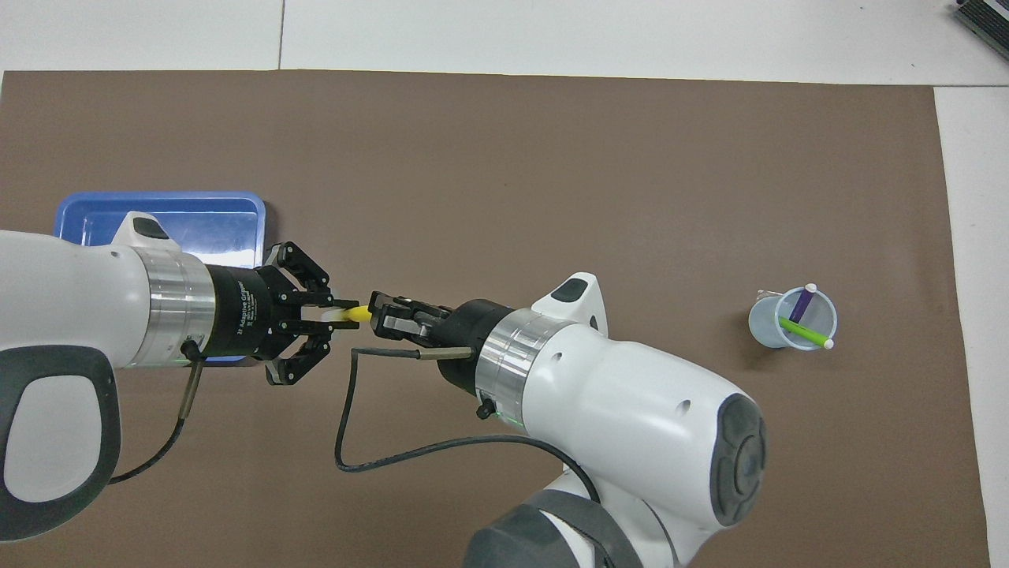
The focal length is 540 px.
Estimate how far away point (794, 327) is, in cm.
81.3
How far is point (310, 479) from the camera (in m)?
0.829
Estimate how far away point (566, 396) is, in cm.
33.3
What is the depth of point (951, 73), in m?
0.938
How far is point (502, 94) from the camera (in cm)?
93.1
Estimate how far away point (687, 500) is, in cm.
28.7
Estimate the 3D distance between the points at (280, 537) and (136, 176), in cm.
62.9
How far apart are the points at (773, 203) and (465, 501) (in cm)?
69.7
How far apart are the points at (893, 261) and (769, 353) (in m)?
0.261
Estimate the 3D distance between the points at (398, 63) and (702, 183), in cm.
56.1
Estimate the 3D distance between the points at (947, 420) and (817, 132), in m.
0.509
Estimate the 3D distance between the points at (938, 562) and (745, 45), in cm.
88.3
